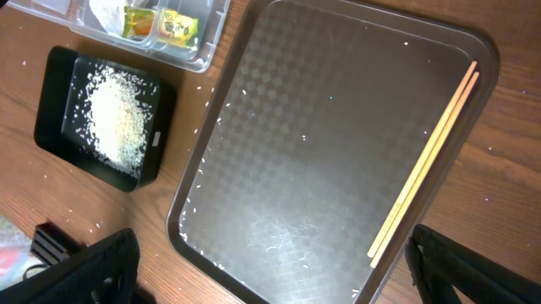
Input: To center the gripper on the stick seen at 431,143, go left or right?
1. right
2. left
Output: 1
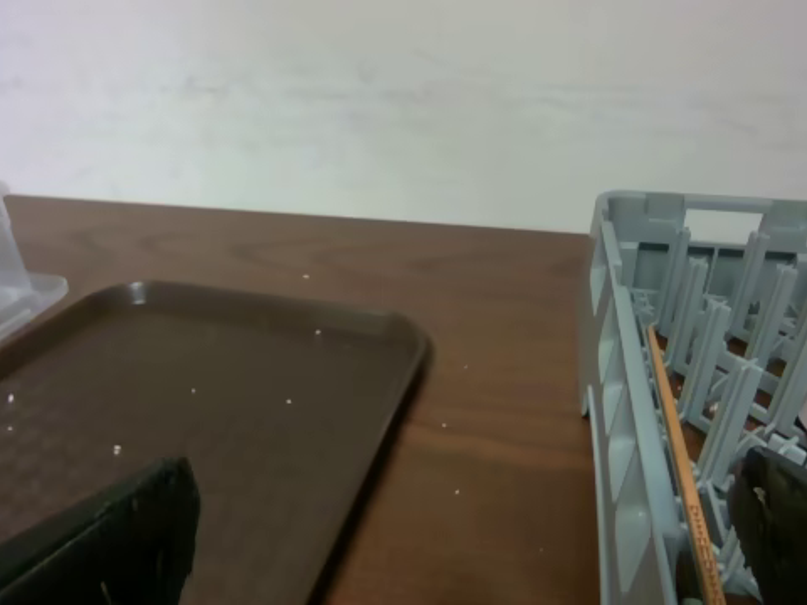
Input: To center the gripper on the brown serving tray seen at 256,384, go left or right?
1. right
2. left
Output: 2
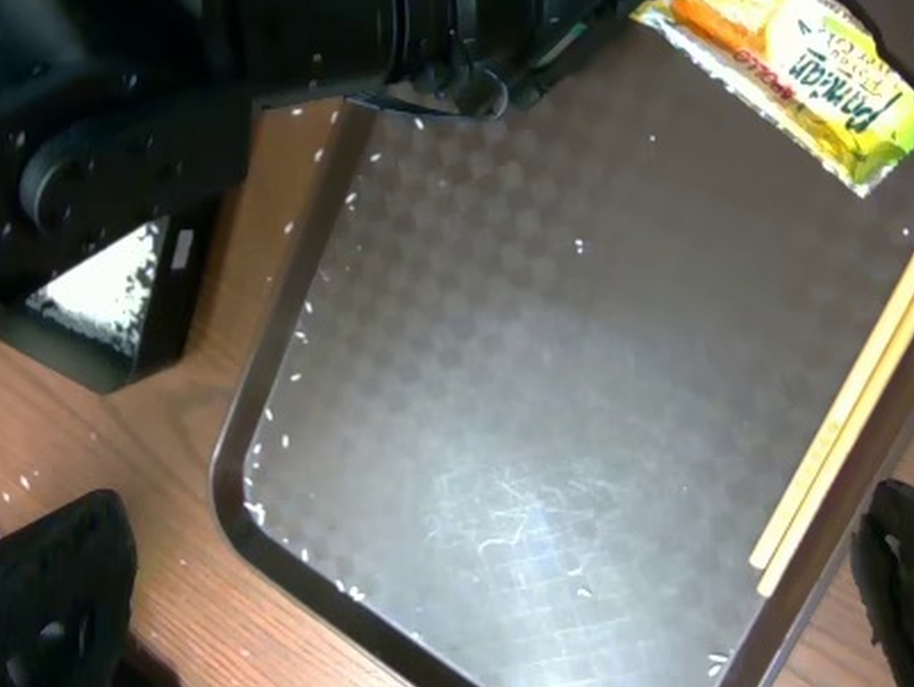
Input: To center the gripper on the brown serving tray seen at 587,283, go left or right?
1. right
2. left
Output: 1
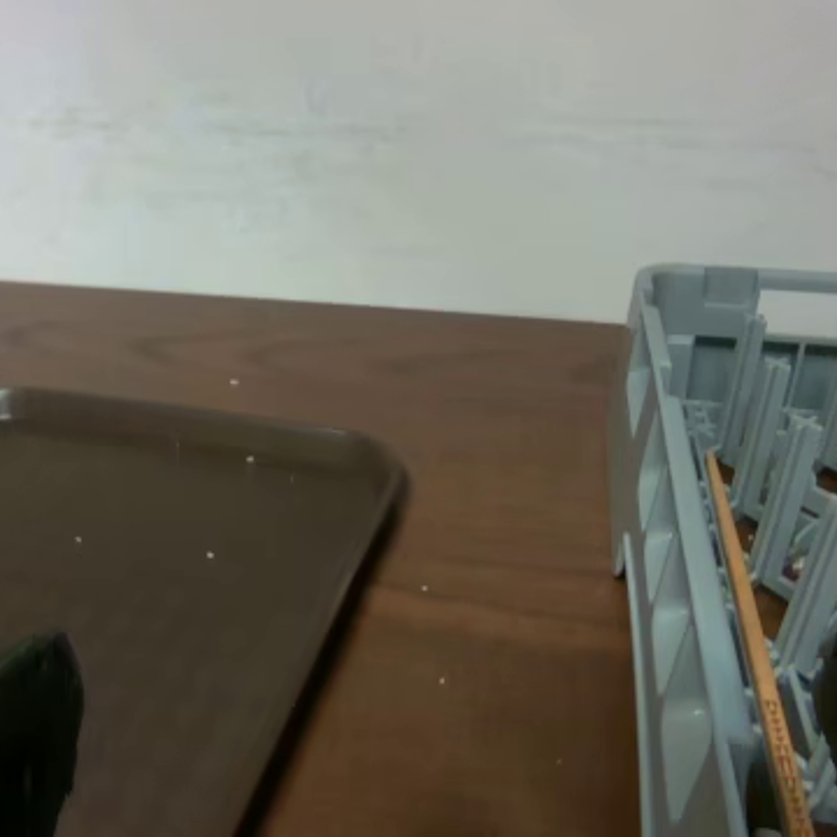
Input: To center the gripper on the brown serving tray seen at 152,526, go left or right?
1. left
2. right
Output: 1
